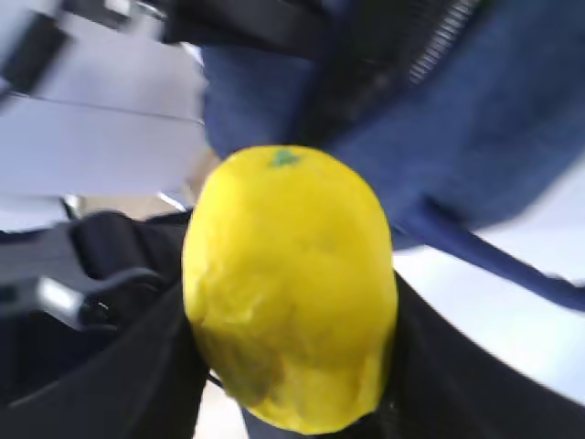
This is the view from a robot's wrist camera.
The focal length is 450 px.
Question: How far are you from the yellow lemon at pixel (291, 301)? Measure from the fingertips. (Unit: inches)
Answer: about 1.6 in

